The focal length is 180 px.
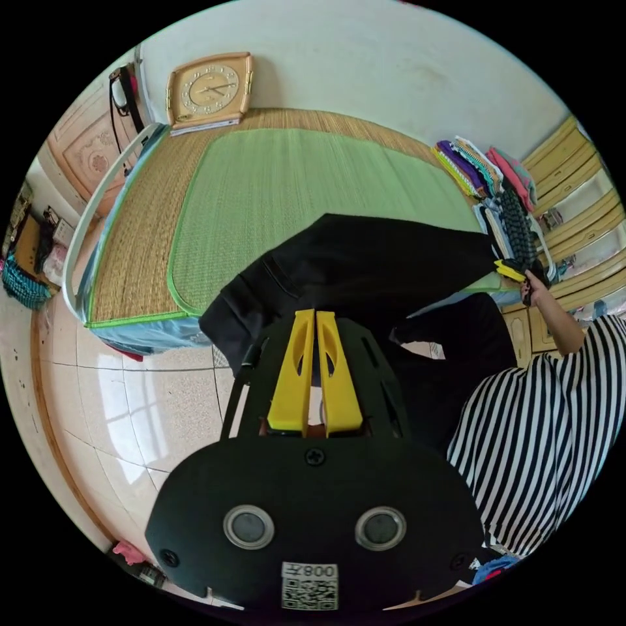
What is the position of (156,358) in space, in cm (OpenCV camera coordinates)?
(-83.0, 20.4, 72.1)

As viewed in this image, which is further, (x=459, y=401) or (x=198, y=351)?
(x=198, y=351)

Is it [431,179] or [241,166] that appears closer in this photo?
[241,166]

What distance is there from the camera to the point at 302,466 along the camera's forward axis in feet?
0.15

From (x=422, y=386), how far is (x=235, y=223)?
507 millimetres

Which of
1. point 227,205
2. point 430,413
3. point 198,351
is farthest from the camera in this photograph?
point 198,351

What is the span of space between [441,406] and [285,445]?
31.7 centimetres

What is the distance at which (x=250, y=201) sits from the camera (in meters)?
0.38

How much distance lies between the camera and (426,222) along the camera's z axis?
1.628 ft

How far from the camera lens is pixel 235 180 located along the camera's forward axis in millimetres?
384

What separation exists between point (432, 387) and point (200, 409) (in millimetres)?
970

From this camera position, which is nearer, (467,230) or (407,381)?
(407,381)

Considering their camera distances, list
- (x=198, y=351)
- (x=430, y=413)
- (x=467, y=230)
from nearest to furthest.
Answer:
(x=430, y=413), (x=467, y=230), (x=198, y=351)

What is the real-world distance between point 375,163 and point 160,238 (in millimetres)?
731

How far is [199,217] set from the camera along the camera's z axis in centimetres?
34.5

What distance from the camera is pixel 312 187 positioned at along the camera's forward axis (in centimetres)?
42.3

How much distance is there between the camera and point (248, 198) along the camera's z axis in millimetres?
379

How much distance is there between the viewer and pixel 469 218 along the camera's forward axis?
23.35 inches

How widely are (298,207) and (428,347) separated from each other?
3.494 feet

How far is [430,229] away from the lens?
0.43 m

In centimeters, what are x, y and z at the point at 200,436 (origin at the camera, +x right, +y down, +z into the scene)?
(-59.5, 59.7, 71.0)

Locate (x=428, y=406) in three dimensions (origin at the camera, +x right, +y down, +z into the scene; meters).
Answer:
(0.188, 0.145, 0.253)

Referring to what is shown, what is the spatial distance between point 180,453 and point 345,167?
1477 millimetres
